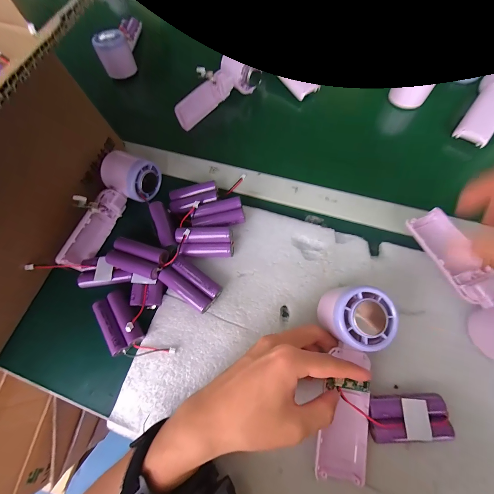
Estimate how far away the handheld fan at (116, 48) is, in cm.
46.5
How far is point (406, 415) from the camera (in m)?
0.21
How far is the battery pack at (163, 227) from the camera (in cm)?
30.1
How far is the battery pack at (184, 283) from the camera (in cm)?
27.8
